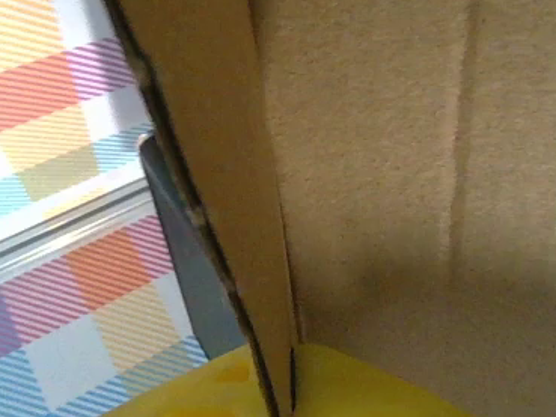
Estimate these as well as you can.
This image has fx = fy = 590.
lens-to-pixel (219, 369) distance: 8 cm
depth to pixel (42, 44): 48 cm
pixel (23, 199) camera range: 69 cm
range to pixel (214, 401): 8 cm
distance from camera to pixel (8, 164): 62 cm
